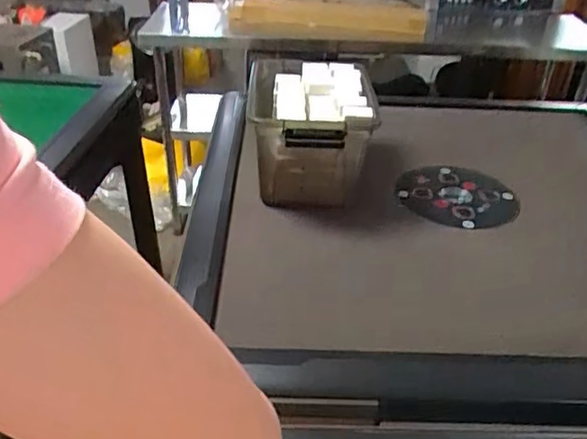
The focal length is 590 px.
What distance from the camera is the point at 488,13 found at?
6.719ft

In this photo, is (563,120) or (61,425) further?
(563,120)

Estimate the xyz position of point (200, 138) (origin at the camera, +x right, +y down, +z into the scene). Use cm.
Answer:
(-29.2, -25.5, 184.6)

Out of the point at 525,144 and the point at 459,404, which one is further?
the point at 525,144

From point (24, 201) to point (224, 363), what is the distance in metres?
0.102

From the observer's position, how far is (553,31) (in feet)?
7.593

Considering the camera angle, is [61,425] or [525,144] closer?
[61,425]

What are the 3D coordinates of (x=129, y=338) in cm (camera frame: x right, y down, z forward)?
(-5.7, 4.1, 20.4)

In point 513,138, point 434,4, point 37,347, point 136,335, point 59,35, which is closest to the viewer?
point 37,347

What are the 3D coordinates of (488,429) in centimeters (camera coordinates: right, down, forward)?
(22.6, 24.4, 68.4)

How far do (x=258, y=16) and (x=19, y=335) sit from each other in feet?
5.430

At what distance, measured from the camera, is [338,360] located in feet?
2.423

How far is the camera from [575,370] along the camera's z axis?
2.397 ft

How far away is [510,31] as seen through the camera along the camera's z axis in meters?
2.135

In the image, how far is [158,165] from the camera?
80.73 inches

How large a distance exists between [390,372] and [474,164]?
782 mm

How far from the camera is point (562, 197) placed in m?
1.025

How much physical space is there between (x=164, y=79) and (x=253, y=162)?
42.23 inches

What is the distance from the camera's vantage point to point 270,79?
1133 millimetres

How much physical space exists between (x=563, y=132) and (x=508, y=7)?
2.804 ft

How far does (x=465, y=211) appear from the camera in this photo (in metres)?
1.048

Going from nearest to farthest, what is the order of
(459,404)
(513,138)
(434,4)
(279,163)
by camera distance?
(459,404) < (279,163) < (513,138) < (434,4)

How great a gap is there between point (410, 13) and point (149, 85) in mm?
1123
